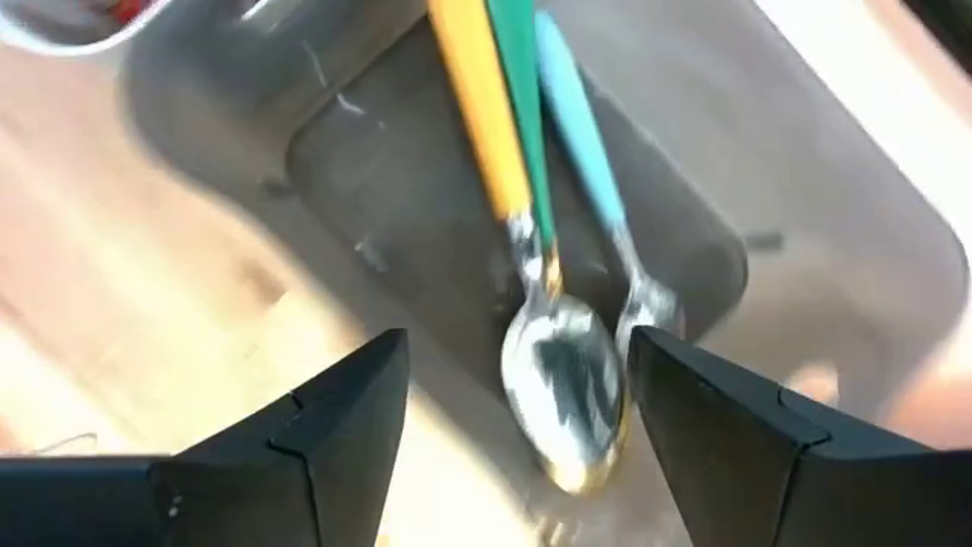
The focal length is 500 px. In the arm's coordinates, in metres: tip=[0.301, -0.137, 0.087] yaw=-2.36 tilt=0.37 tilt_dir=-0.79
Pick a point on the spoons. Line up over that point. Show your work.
Spoons: pixel (555, 357)
Spot straight below the gripper: (513, 323)
Gap right in the picture: about 0.015 m
Gap up in the picture: about -0.012 m
Picture right, in the arm's axes = (cos(yaw), sin(yaw)) = (cos(-2.36), sin(-2.36)) = (-0.710, -0.704)
Picture up, in the arm's axes = (-sin(yaw), cos(yaw)) = (0.704, -0.710)
Move = gap right * picture right + gap up * picture up = 0.015 * (-0.710, -0.704) + (-0.012) * (0.704, -0.710) = (-0.019, -0.002) m
New position = tip + move = (0.301, -0.137) + (-0.019, -0.002) = (0.282, -0.139) m
Distance to move = sqrt((-0.019)^2 + (-0.002)^2) = 0.019 m
Lined up to begin with (within 0.02 m)? 0.019 < 0.02, so yes
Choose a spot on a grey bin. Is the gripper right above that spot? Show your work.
Grey bin: pixel (760, 183)
Spot straight below the gripper: (513, 323)
Gap right in the picture: about 0.105 m
Gap up in the picture: about 0.056 m
Picture right, in the arm's axes = (cos(yaw), sin(yaw)) = (cos(-2.36), sin(-2.36)) = (-0.710, -0.704)
Picture up, in the arm's axes = (-sin(yaw), cos(yaw)) = (0.704, -0.710)
Move = gap right * picture right + gap up * picture up = 0.105 * (-0.710, -0.704) + 0.056 * (0.704, -0.710) = (-0.035, -0.114) m
New position = tip + move = (0.301, -0.137) + (-0.035, -0.114) = (0.266, -0.251) m
Distance to move = sqrt((-0.035)^2 + (-0.114)^2) = 0.119 m
Lined up (within 0.02 m)? 0.119 >= 0.02, so no
